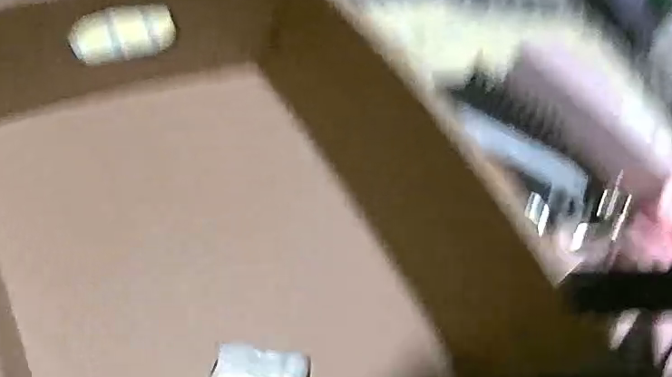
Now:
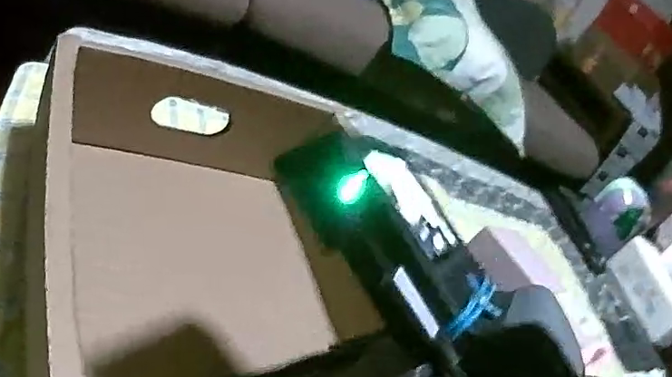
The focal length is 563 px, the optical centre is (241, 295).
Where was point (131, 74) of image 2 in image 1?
[22, 26]
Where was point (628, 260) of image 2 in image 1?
[670, 44]
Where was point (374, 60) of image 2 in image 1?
out of view
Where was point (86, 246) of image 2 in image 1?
[48, 257]
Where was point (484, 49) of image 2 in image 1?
out of view
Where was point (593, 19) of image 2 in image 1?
out of view
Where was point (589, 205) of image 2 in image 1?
out of view
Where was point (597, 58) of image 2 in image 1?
out of view
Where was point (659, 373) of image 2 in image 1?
out of view
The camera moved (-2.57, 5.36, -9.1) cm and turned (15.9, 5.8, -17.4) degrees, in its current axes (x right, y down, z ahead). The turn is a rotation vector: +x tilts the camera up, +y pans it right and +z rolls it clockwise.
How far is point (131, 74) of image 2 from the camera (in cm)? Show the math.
Same point in image 1: (22, 26)
Lens distortion: too large to triangulate
Estimated depth ≈ 37.1 cm
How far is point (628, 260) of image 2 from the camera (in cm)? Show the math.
Same point in image 1: (670, 44)
Lens distortion: too large to triangulate
Estimated depth ≈ 75.5 cm
